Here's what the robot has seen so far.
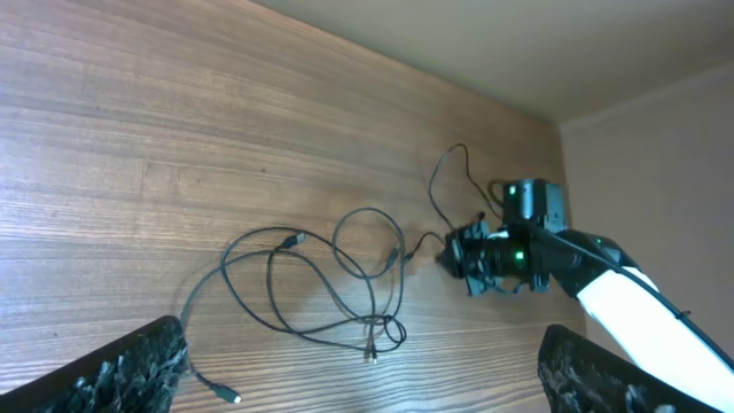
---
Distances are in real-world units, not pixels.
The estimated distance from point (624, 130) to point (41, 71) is 108.8 cm.
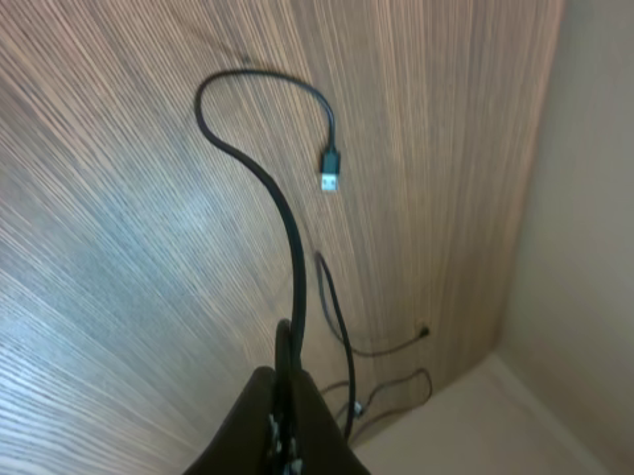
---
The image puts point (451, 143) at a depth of 40.0 cm.
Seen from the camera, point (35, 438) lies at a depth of 36.2 cm.
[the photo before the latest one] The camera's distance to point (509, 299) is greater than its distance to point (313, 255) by 21.9 cm.
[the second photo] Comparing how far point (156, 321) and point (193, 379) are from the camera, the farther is point (193, 379).
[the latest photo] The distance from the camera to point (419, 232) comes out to 46.8 cm.
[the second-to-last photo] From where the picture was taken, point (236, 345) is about 46.2 cm away.
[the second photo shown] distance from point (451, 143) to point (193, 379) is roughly 34.0 cm
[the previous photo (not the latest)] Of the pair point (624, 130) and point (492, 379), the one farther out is point (624, 130).
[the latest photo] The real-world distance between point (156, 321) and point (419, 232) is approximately 28.1 cm.
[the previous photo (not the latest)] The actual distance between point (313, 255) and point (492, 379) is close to 42.9 cm.
